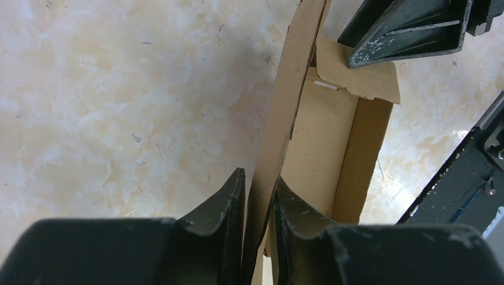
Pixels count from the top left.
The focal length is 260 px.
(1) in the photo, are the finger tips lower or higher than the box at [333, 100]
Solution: Lower.
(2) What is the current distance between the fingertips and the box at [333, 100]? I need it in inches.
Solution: Around 6.9 in.
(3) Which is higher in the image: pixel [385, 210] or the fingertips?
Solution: The fingertips.
